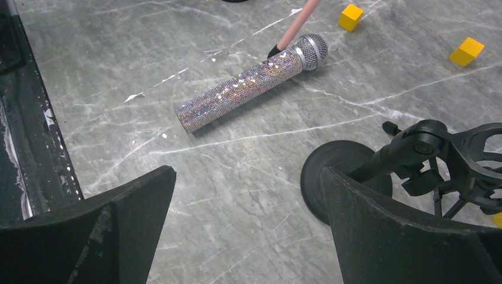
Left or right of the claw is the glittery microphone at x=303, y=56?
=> right
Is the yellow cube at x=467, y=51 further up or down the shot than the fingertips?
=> up
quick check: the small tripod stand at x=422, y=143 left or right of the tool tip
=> right
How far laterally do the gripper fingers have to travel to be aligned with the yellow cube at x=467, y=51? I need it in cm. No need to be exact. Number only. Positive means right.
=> 31
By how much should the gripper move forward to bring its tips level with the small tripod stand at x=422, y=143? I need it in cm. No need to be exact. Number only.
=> 2
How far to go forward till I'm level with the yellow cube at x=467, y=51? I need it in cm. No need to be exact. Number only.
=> 25
